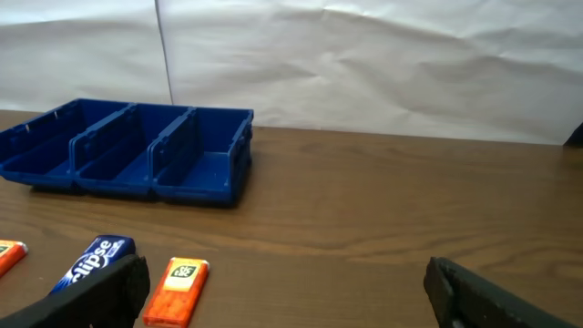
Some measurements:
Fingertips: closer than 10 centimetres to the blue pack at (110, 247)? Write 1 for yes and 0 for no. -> 0
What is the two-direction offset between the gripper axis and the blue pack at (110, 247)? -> left by 17.8 centimetres, down by 13.2 centimetres
